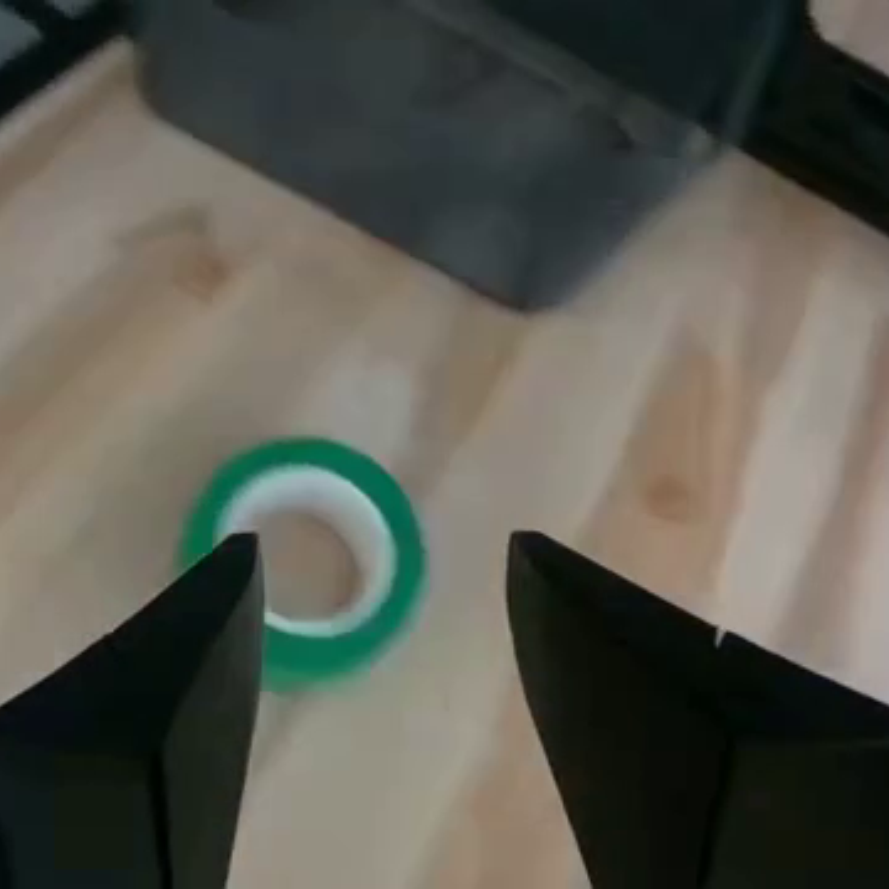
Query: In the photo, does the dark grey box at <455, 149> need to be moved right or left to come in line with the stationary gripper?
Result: Left.
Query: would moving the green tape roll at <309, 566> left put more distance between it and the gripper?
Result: Yep.
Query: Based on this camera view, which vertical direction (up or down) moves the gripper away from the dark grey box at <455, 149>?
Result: Down.
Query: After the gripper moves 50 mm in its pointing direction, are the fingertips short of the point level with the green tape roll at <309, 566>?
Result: Yep.
